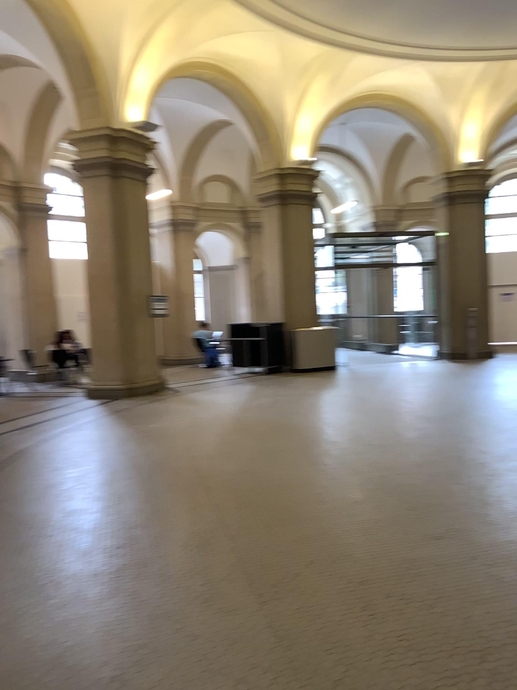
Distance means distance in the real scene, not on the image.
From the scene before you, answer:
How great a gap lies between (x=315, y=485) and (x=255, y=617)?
1.96 meters

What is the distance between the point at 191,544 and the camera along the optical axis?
3.51 meters

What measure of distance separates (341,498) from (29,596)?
2192 mm

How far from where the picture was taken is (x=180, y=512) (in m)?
4.08

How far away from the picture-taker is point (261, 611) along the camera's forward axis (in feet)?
8.82

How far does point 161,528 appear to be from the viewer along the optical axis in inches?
149

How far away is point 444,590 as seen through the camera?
2826 mm

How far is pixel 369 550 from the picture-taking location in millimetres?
3312

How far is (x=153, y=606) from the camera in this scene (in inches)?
110

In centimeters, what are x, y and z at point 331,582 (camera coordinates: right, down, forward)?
(37, 123, 294)

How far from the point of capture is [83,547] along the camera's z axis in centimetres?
355

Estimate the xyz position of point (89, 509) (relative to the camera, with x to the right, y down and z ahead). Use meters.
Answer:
(-1.25, 1.22, 4.20)

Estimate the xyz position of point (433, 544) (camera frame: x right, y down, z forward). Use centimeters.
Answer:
(102, 118, 336)

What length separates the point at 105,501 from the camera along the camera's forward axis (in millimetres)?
4363
